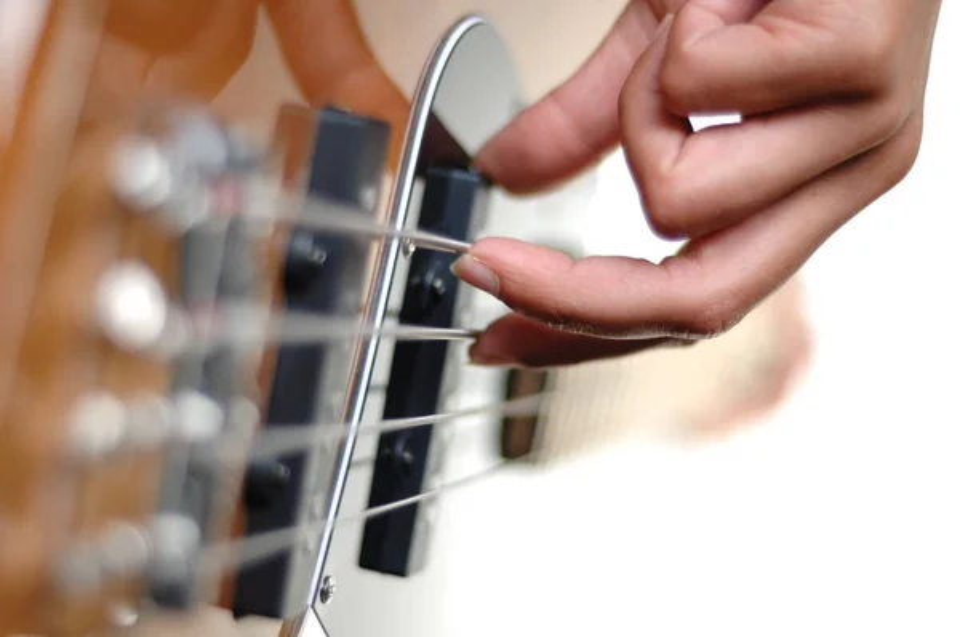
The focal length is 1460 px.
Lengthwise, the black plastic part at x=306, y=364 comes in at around 3.7 inches.
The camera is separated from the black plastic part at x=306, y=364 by 10.7 inches.
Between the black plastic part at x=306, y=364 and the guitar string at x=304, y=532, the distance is 1.4 inches.
